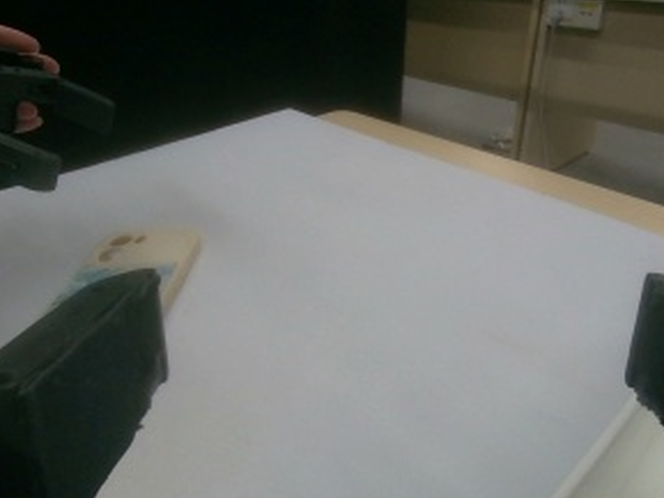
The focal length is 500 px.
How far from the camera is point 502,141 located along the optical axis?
2253 millimetres

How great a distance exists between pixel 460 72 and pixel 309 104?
2.707 feet

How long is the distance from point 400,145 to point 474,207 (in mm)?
201

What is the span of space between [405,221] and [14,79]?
0.300 meters

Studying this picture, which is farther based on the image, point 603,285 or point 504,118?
point 504,118

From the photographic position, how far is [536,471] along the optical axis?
222 millimetres

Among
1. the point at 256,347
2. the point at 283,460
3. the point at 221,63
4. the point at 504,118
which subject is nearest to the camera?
the point at 283,460

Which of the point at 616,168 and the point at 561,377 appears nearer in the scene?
the point at 561,377

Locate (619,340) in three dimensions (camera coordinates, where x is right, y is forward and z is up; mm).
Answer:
(172, 291, -55)

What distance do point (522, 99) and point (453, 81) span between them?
311mm

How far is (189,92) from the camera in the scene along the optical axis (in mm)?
1069

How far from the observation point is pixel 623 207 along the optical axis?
46.6 cm

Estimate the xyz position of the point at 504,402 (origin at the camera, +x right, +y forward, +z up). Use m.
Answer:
(0.091, 0.258, -0.081)

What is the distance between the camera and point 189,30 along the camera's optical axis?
103.6 cm

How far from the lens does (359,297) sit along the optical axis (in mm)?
343

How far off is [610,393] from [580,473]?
6.21 inches

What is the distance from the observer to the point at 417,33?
1.973m

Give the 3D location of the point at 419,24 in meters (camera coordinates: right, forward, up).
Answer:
(0.343, 1.943, 0.879)

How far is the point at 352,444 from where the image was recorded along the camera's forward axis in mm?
242

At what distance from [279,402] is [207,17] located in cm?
100.1

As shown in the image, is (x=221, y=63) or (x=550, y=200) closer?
(x=550, y=200)

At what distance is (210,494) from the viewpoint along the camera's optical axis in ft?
0.734

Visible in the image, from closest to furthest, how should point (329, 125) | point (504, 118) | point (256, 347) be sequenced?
point (256, 347) → point (329, 125) → point (504, 118)
